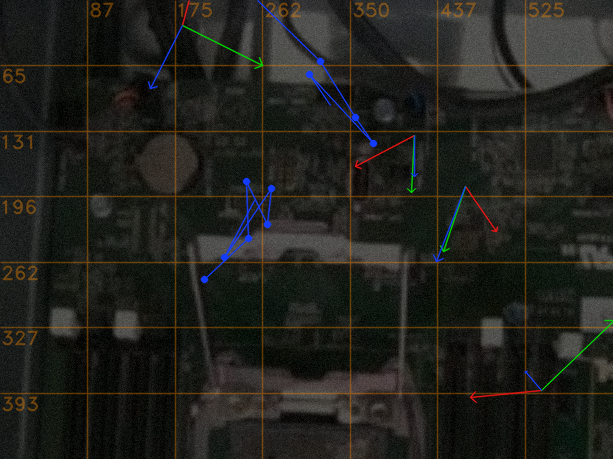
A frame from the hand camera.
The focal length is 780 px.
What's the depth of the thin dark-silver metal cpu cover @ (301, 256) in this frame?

approx. 262 mm

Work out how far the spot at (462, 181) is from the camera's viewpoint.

approx. 258 mm

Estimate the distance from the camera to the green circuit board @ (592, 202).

approx. 251 mm

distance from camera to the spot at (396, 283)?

approx. 257 mm

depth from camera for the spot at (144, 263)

approx. 269 mm

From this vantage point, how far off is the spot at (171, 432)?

approx. 258 mm

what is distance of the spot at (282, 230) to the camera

approx. 261 mm

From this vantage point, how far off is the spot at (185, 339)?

approx. 264 mm

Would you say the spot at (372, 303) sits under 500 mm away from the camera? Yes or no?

yes

